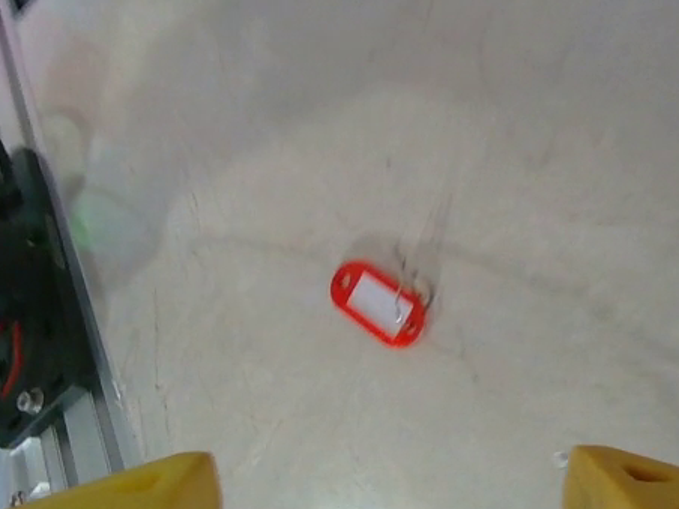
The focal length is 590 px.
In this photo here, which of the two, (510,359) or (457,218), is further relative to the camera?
(457,218)

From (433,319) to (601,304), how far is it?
0.060 meters

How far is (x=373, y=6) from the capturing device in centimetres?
28.9

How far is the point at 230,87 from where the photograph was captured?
12.93 inches

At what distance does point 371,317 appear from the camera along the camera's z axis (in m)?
0.233

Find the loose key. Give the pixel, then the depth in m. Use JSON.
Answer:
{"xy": [376, 305], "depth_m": 0.234}

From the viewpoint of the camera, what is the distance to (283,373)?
249mm

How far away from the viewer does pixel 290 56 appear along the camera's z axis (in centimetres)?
31.0

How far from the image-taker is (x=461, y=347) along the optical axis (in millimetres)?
211

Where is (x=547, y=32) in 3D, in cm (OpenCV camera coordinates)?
(8.4, -9.0, 23.2)

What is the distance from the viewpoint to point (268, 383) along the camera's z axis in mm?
252

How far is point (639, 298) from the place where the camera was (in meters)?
0.184

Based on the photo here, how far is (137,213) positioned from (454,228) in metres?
0.192

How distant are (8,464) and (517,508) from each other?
0.275m

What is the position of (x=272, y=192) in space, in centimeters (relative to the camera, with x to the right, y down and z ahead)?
(-3.1, -2.9, 28.6)

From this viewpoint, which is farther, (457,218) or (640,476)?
(457,218)

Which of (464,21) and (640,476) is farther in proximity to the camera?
(464,21)

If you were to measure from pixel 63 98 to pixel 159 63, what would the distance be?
0.313ft
